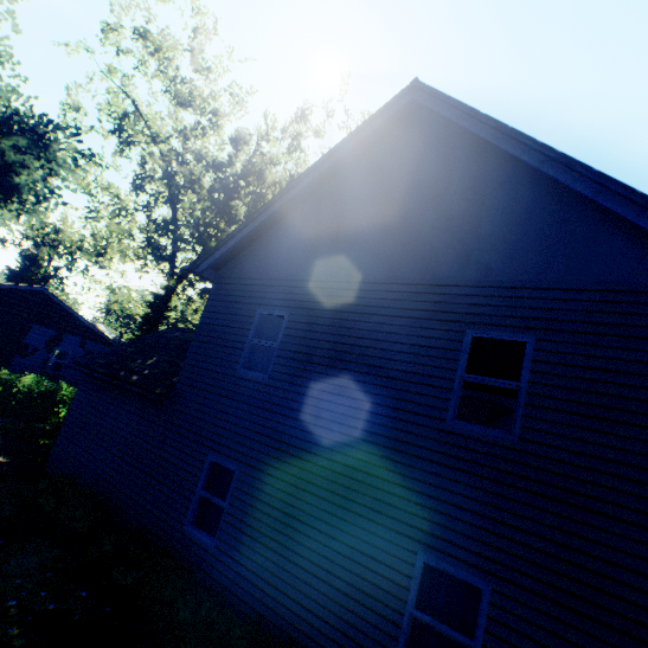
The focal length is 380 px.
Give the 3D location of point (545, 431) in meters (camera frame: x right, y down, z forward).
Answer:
(3.08, 1.50, 5.14)

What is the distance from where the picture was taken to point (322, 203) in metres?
9.35

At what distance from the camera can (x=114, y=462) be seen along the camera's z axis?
10283 mm

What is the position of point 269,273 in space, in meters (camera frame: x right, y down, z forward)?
(-1.35, -1.26, 9.52)

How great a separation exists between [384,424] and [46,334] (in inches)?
989

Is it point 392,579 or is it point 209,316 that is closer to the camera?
point 392,579

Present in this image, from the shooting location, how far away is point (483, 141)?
6.90m

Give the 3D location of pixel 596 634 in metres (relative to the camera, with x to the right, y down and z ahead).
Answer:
(3.14, 3.57, 4.16)

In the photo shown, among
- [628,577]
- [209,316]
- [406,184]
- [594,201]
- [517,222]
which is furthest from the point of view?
[209,316]

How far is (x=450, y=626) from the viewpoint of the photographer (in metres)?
5.31

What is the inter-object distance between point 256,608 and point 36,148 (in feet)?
83.6

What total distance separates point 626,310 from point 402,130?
6.04 meters

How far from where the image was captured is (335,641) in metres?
5.65

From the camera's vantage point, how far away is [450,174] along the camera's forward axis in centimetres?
756

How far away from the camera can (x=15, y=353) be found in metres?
22.7

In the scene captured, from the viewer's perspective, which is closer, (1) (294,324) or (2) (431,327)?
(2) (431,327)

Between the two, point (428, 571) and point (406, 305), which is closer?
point (428, 571)

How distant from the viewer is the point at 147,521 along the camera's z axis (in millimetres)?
8799

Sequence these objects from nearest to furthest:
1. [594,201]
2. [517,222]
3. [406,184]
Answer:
[594,201] < [517,222] < [406,184]

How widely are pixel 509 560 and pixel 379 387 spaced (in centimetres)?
312

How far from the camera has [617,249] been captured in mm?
5455

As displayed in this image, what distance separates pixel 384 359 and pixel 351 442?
160 cm

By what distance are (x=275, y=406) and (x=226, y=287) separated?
12.9ft
